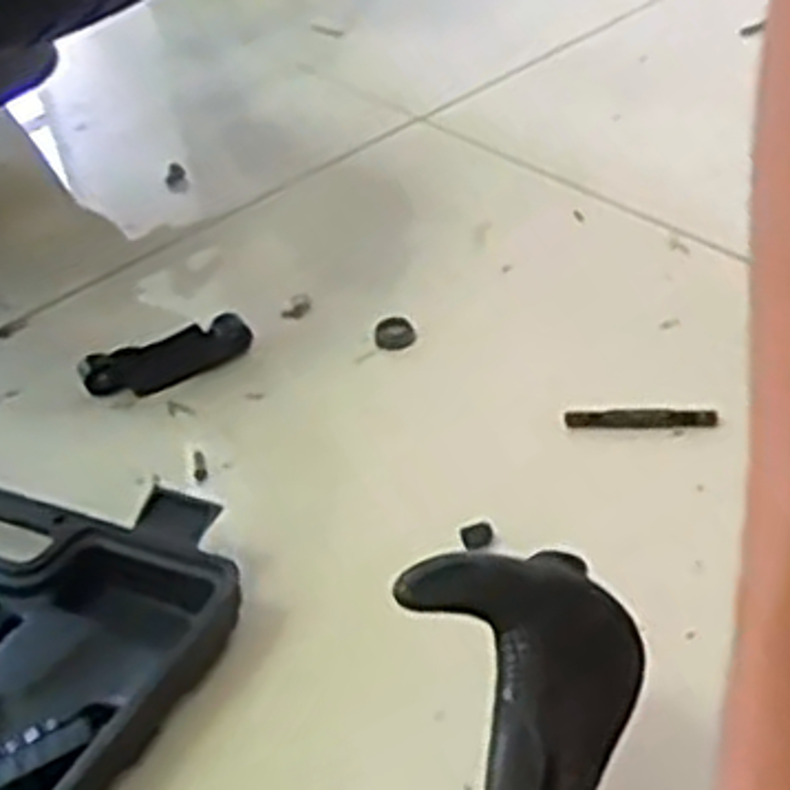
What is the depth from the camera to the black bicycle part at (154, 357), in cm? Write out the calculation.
Edges: (83, 385), (252, 334)
True span across the view ≈ 8.9 cm
Span in pixels = √((252 - 83)² + (385 - 334)²) = 177 px
Focal length ≈ 1310 px
Distance from the camera = focal length · true span / span in pixels = 1310 · 8.9 / 177 = 65.9 cm
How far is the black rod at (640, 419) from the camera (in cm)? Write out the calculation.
Edges: (564, 420), (718, 417)
True span across the view ≈ 7.4 cm
Span in pixels = √((718 - 564)² + (420 - 417)²) = 154 px
Distance from the camera = focal length · true span / span in pixels = 1310 · 7.4 / 154 = 62.9 cm
